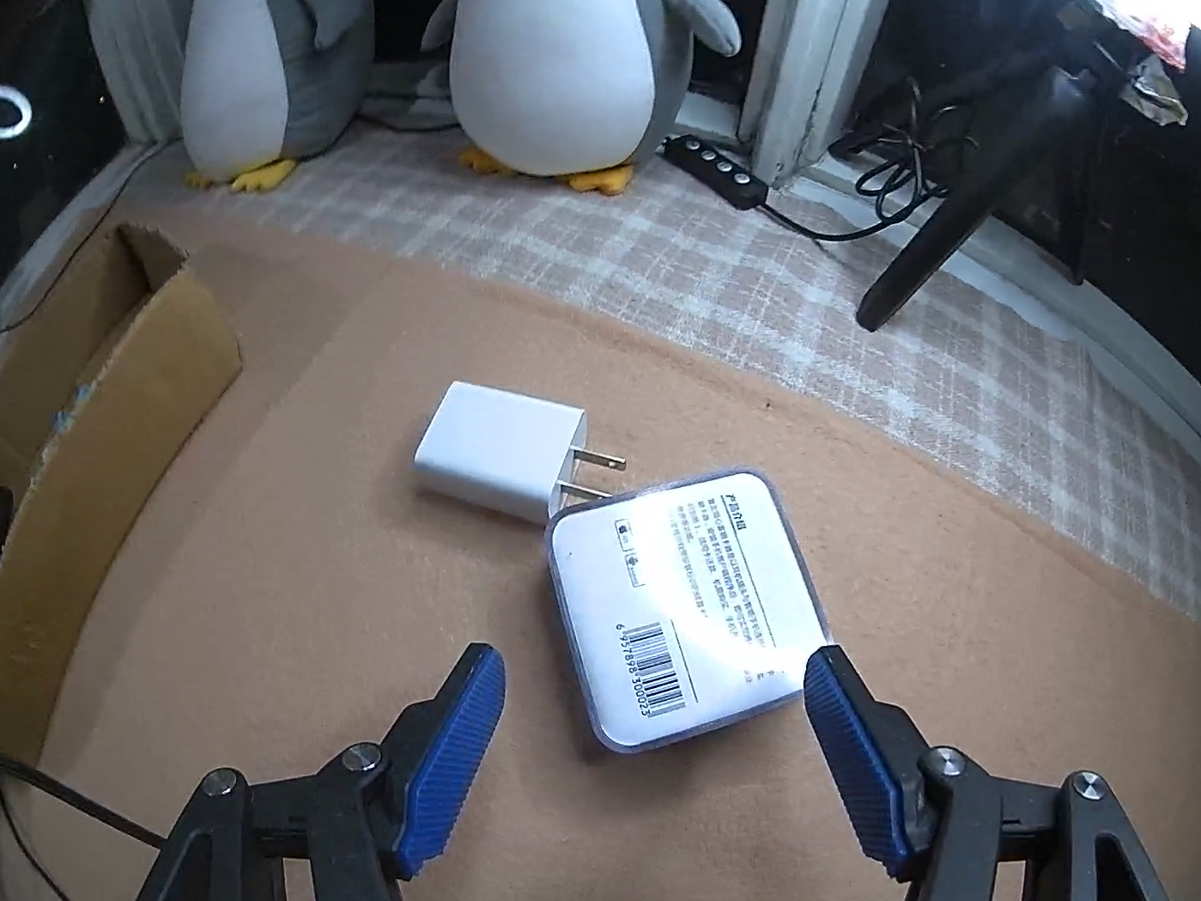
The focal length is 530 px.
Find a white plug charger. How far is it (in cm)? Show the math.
Position in the image: (500, 458)
Endpoints: (504, 514), (538, 397)
Size in pixels = √((538 − 504)² + (514 − 397)²) = 122 px
True size ≈ 3.8 cm
Distance = focal length × true size ÷ size in pixels = 530 × 3.8 ÷ 122 = 16.5 cm
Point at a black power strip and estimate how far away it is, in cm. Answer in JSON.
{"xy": [719, 172], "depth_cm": 24.7}
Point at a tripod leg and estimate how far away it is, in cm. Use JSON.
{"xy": [933, 253], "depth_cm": 18.4}
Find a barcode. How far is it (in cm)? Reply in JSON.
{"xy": [653, 669], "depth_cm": 12.8}
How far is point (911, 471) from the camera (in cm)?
18.9
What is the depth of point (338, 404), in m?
0.179
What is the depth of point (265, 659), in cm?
14.0
